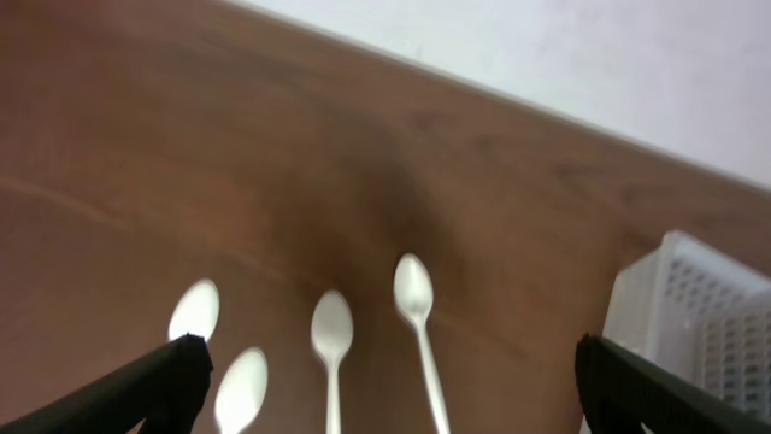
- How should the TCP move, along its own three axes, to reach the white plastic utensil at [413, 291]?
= right 1.0 inches, then down 6.3 inches, then forward 9.5 inches
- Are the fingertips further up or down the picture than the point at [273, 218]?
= down
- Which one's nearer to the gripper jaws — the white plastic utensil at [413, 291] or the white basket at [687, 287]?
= white plastic utensil
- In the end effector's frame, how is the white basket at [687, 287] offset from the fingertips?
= right 12.1 inches, then down 6.6 inches, then forward 10.1 inches
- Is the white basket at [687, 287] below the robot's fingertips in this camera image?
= no
